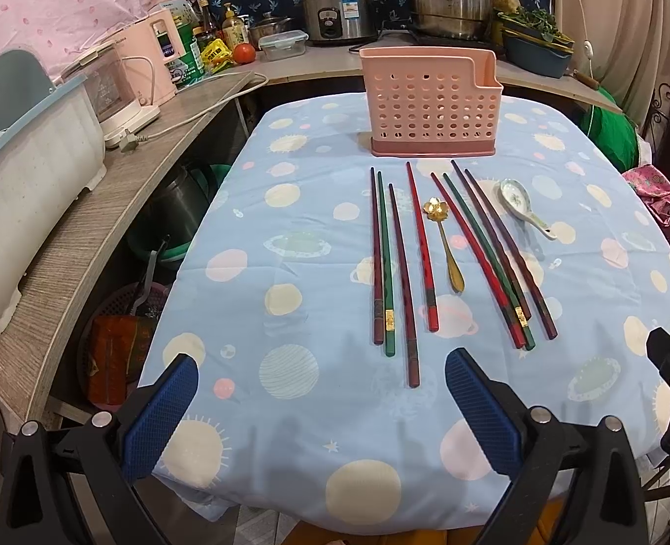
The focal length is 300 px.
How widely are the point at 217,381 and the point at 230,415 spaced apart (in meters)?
0.034

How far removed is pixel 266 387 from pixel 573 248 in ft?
1.120

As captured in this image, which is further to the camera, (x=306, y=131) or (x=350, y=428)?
(x=306, y=131)

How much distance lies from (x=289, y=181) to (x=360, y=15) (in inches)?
29.38

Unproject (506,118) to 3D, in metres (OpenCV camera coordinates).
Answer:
(0.324, -0.281, 0.444)

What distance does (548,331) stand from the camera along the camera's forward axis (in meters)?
0.214

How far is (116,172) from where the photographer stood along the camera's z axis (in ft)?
1.206

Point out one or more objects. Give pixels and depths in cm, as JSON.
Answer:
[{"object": "lone red chopstick", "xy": [422, 244], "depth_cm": 28.9}, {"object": "ceramic spoon", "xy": [524, 207], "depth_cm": 30.2}, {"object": "gold spoon", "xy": [446, 244], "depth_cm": 28.9}, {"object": "desk", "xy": [230, 219], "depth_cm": 35.5}, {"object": "pink holder", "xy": [434, 107], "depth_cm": 32.6}]

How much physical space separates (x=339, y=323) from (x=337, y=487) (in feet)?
0.440

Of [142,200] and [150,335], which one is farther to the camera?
[150,335]

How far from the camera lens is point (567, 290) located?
0.768ft

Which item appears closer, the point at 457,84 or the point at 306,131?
the point at 457,84

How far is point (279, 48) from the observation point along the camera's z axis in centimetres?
69.5

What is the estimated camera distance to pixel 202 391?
0.225 meters

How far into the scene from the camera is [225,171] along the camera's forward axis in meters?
0.736

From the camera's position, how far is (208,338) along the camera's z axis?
257 mm

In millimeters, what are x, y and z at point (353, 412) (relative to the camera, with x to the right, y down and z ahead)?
(15, 103, 206)

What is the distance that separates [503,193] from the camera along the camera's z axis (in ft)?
1.034
